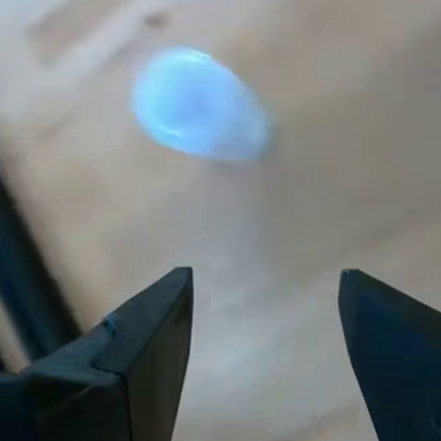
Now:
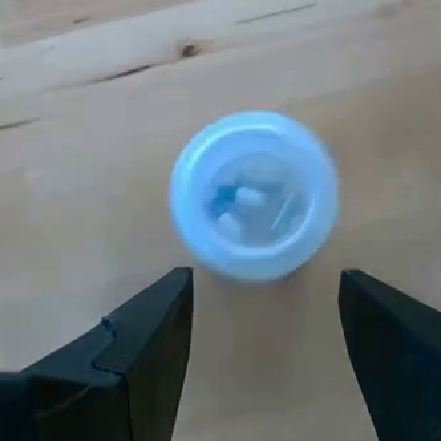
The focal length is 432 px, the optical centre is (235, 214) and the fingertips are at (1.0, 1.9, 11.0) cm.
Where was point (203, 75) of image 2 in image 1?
[171, 37]
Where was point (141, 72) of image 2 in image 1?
[130, 50]
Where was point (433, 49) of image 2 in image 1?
out of view
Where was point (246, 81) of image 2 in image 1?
[200, 29]
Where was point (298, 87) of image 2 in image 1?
[229, 23]
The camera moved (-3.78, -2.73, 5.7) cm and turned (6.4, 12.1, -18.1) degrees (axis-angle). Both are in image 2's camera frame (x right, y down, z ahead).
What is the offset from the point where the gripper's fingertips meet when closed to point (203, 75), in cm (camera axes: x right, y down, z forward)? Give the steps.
Same point in image 1: (171, 37)
Lens distortion: small
With the camera's turn undone = (171, 37) rotated by (-6.4, -12.1, 18.1) degrees = (132, 59)
Parallax in x = 132 − 203 = -71 px
Pixels from centre = 132 − 235 = -103 px
Depth = (focal length × move right − pixels from centre × move ahead) ÷ parallax = (432 × (-3.78) − (-103) × 5.7) ÷ (-71) = (-1632.96 − (-587.1)) ÷ (-71) = -1045.86 ÷ (-71) = 14.7 cm
Right of the camera = (x − centre x) × depth ÷ focal length = (203 − 235) × 14.7 ÷ 432 = -1.1 cm
Down from the camera = (y − centre y) × depth ÷ focal length = (75 − 214) × 14.7 ÷ 432 = -4.7 cm
From the fingertips = (right, down, depth) − fingertips = (-1.1, -4.7, 14.7) − (1.0, 1.9, 11.0) = (-2.1, -6.6, 3.7) cm
Would the fingertips close on that exact spot? no
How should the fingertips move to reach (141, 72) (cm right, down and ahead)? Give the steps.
Same point in image 1: (130, 50)
Lens distortion: small
With the camera's turn undone = (130, 50) rotated by (-6.4, -12.1, 18.1) degrees = (87, 55)
Parallax in x = 87 − 141 = -54 px
Pixels from centre = 87 − 235 = -148 px
Depth = (focal length × move right − pixels from centre × move ahead) ÷ parallax = (432 × (-3.78) − (-148) × 5.7) ÷ (-54) = (-1632.96 − (-843.6)) ÷ (-54) = -789.36 ÷ (-54) = 14.6 cm
Right of the camera = (x − centre x) × depth ÷ focal length = (141 − 235) × 14.6 ÷ 432 = -3.2 cm
Down from the camera = (y − centre y) × depth ÷ focal length = (72 − 214) × 14.6 ÷ 432 = -4.8 cm
From the fingertips = (right, down, depth) − fingertips = (-3.2, -4.8, 14.6) − (1.0, 1.9, 11.0) = (-4.2, -6.7, 3.6) cm
Would the fingertips close on that exact spot? no
